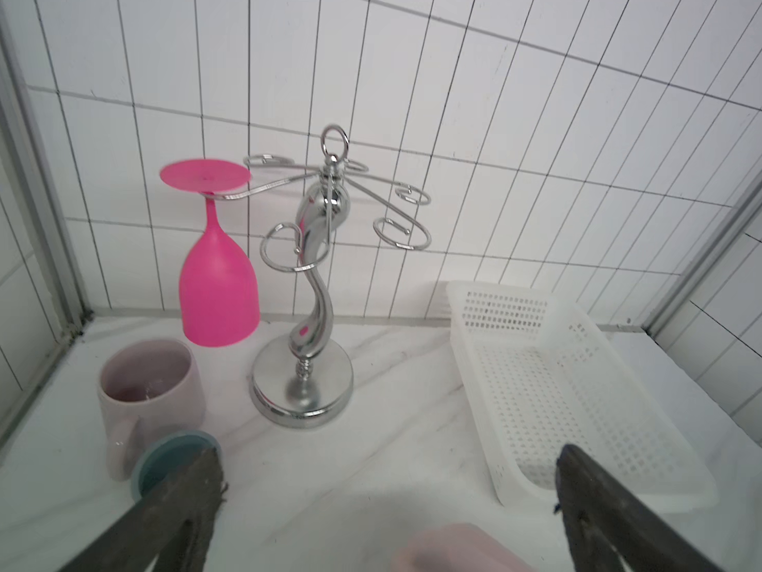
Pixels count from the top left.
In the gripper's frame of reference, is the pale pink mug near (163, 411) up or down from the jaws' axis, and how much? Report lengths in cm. 20.3 down
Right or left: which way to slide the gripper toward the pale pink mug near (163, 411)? left
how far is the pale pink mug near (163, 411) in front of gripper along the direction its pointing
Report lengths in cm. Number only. 19.5
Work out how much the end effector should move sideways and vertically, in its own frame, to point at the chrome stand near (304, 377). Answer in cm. 9.7 to the left, 25.9 down
